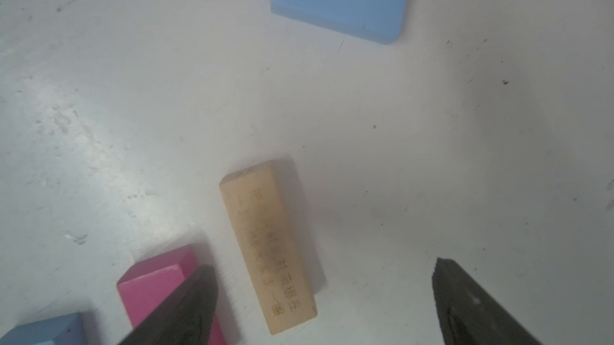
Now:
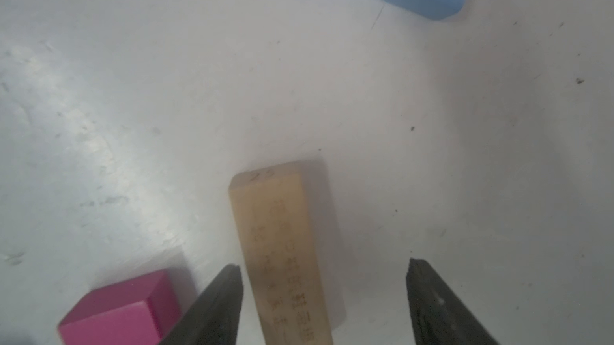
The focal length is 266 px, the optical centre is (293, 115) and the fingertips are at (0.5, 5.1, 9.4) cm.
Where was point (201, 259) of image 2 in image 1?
[217, 235]
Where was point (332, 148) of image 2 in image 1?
[309, 146]
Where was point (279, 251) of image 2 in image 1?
[261, 228]
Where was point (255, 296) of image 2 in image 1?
[247, 264]
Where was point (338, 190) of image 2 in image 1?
[305, 178]
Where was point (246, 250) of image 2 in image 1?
[236, 229]
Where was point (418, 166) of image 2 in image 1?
[380, 155]
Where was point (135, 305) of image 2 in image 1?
[171, 268]
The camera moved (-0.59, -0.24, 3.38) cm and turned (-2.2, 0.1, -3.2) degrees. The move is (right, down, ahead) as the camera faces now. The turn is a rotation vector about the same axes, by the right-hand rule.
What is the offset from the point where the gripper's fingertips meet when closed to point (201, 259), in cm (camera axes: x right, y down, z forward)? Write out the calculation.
In image 1: (217, 235)
Lens distortion: small
With the camera's turn undone = (217, 235) rotated by (2.2, -0.1, 3.2) degrees = (212, 219)
Shift in y = 219 - 259 = -40 px
Pixels from centre = 219 - 115 = 104 px
Depth = (focal length * move down - pixels from centre * move ahead) / shift = (266 * (-0.24) - 104 * 3.38) / (-40) = (-63.84 - 351.52) / (-40) = -415.36 / (-40) = 10.4 cm
Right of the camera ~ -3.6 cm
Down from the camera ~ 5.3 cm
From the fingertips = (right, down, depth) - fingertips = (-3.6, 5.3, 10.4) - (0.5, 5.1, 9.4) = (-4.1, 0.2, 1.0) cm
Between the fingers? maybe
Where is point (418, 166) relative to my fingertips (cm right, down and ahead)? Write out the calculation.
In image 1: (380, 155)
Lens distortion: small
With the camera's turn undone = (380, 155) rotated by (2.2, -0.1, 3.2) degrees = (377, 149)
Shift in x = 377 - 418 = -41 px
Pixels from centre = 377 - 293 = 84 px
Depth = (focal length * move right - pixels from centre * move ahead) / shift = (266 * (-0.59) - 84 * 3.38) / (-41) = (-156.94 - 283.92) / (-41) = -440.86 / (-41) = 10.8 cm
Right of the camera ~ 5.1 cm
Down from the camera ~ 1.9 cm
From the fingertips = (right, down, depth) - fingertips = (5.1, 1.9, 10.8) - (0.5, 5.1, 9.4) = (4.6, -3.2, 1.4) cm
Between the fingers? no
